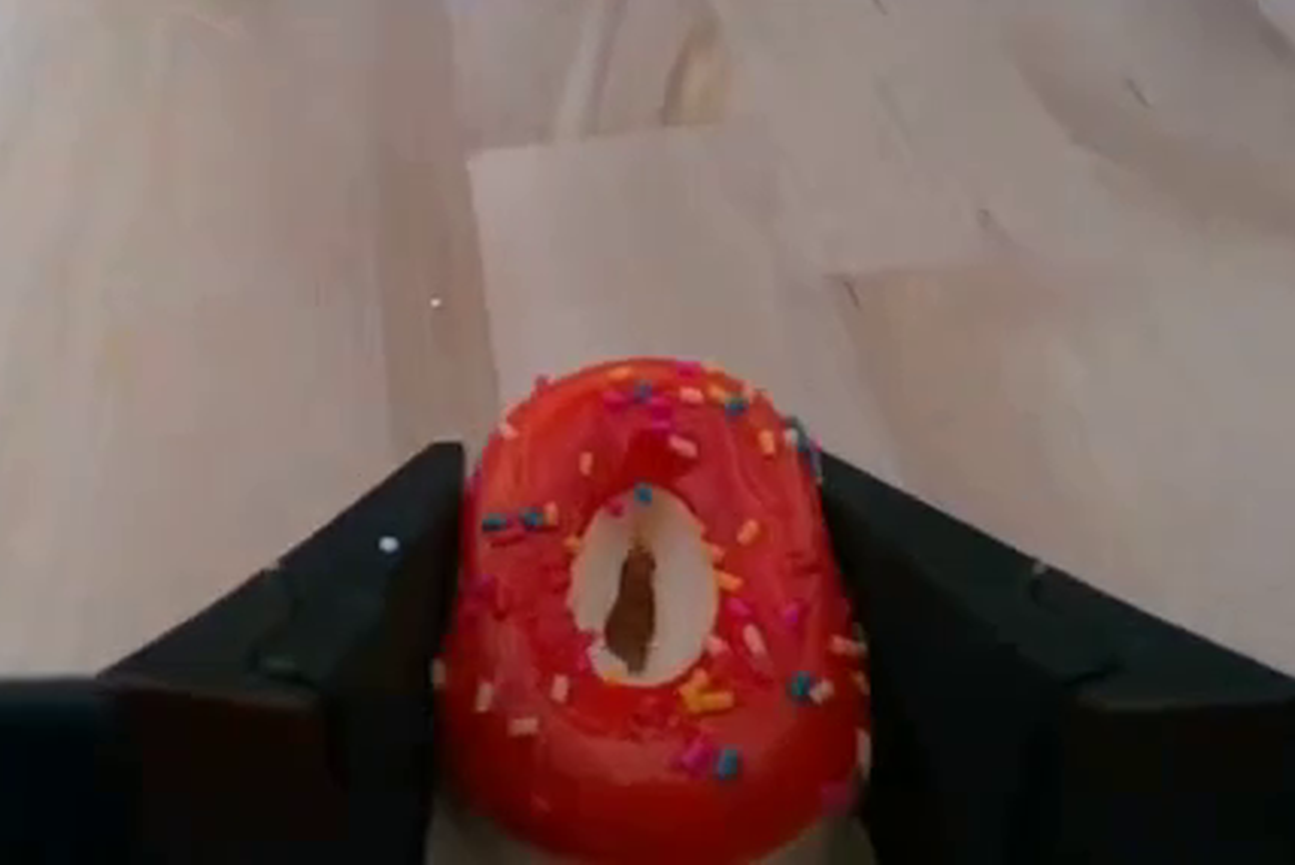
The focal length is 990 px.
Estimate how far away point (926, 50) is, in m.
0.163
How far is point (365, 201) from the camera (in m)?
0.145
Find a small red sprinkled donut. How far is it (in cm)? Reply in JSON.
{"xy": [656, 654], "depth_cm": 8.7}
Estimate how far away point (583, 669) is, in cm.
8.4
